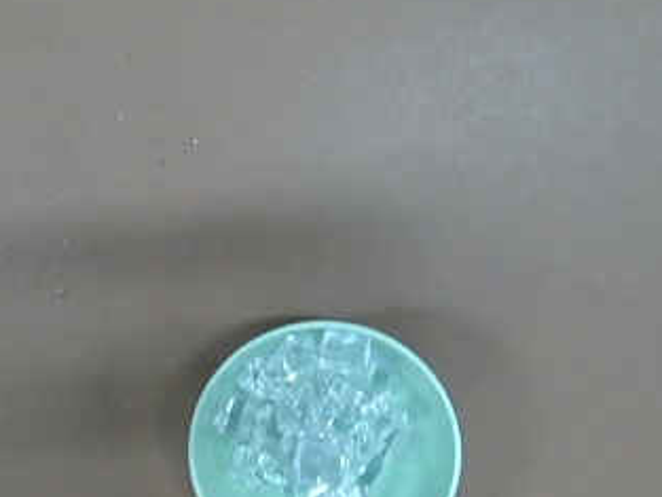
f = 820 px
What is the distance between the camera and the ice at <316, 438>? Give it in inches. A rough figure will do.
Roughly 17 inches.
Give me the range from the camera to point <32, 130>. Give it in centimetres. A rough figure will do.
Roughly 44 centimetres.
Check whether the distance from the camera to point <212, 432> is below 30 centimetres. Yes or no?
No.
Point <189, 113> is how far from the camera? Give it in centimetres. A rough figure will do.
Roughly 44 centimetres.
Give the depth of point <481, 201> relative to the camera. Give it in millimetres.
Roughly 441 millimetres.
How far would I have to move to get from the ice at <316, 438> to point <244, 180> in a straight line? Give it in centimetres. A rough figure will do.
Roughly 14 centimetres.
